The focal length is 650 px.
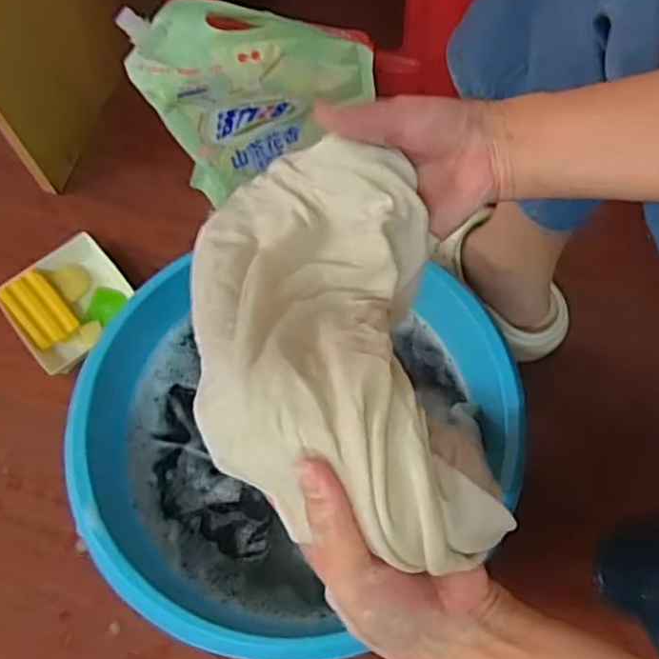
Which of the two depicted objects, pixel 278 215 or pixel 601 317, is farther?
pixel 601 317

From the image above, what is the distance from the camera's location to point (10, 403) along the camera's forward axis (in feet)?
2.289

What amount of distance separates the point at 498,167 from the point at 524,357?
353 millimetres

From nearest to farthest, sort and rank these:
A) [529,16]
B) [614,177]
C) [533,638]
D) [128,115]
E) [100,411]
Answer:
1. [533,638]
2. [614,177]
3. [529,16]
4. [100,411]
5. [128,115]

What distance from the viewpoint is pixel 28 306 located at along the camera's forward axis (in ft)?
2.298

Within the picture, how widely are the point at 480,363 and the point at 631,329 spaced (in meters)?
0.268

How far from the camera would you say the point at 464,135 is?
0.376 meters

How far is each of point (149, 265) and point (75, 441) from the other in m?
0.300

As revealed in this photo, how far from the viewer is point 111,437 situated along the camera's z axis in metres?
0.605

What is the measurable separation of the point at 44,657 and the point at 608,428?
625 millimetres

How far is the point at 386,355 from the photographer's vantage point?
0.927 feet

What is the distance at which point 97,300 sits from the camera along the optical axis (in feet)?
2.392

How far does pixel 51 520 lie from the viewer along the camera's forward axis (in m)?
0.654

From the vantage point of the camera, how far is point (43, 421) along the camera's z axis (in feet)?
2.269

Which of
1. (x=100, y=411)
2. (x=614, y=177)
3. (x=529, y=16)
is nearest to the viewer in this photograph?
(x=614, y=177)

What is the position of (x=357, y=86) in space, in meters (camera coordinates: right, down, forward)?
(0.026, -0.225, 0.613)

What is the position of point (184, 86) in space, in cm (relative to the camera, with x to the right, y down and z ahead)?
(-13.0, -21.7, 59.0)

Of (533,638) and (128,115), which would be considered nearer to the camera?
(533,638)

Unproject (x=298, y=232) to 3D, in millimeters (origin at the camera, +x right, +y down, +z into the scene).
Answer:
(-17, -53, 358)

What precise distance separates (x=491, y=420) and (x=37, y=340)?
47.9cm

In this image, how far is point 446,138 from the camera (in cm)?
37.3

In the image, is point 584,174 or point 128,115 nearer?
point 584,174

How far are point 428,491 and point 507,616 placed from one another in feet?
0.272
